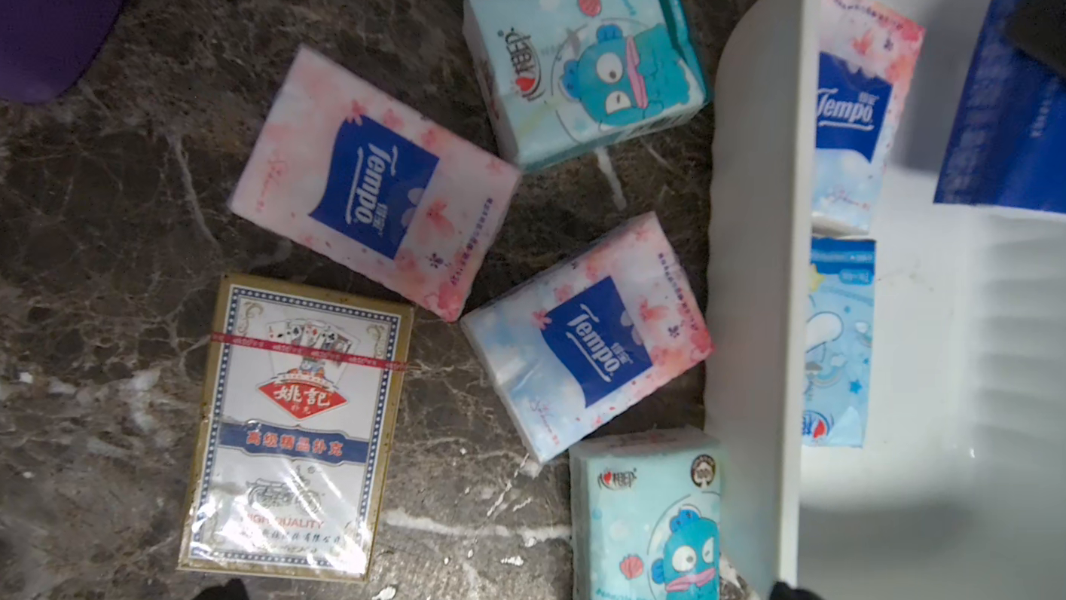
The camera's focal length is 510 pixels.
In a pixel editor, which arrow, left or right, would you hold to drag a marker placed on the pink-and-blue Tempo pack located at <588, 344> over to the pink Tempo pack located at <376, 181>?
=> Left.
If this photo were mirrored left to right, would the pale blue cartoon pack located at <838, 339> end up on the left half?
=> Yes.
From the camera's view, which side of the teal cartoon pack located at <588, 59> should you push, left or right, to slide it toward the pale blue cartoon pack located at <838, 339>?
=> Left.
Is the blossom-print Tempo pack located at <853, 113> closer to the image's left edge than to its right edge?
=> No.
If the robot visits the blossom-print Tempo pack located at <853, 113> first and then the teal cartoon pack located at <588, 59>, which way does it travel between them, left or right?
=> Left.
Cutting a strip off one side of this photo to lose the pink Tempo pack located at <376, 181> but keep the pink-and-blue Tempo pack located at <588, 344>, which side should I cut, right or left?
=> Left.
